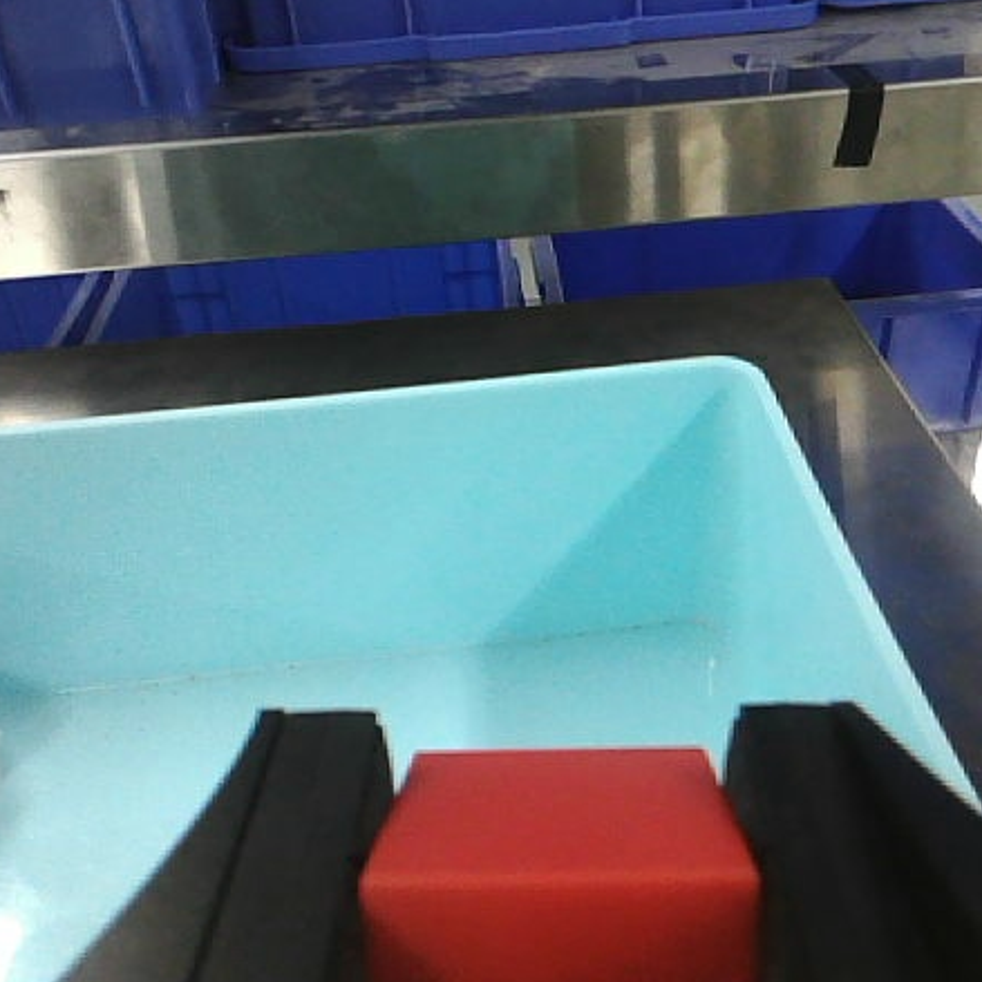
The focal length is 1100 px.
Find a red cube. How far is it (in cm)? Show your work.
Position in the image: (549, 891)
Edge pixels: (363, 901), (757, 901)
Size in pixels = 757 - 363 = 394 px
Real size ≈ 3.2 cm
Depth = focal length · real size / size in pixels = 1100 · 3.2 / 394 = 8.9 cm
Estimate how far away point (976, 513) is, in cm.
43.2
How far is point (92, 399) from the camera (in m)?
0.532
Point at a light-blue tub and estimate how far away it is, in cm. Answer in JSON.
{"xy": [576, 555], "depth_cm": 36.8}
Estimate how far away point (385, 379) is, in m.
0.532
